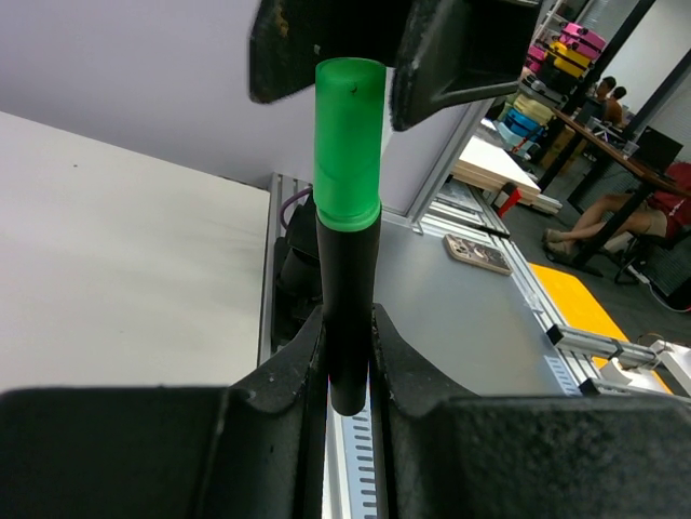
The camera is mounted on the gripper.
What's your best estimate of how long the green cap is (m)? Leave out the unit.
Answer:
0.04
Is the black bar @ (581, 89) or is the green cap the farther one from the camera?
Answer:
black bar
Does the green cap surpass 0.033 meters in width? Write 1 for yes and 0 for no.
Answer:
0
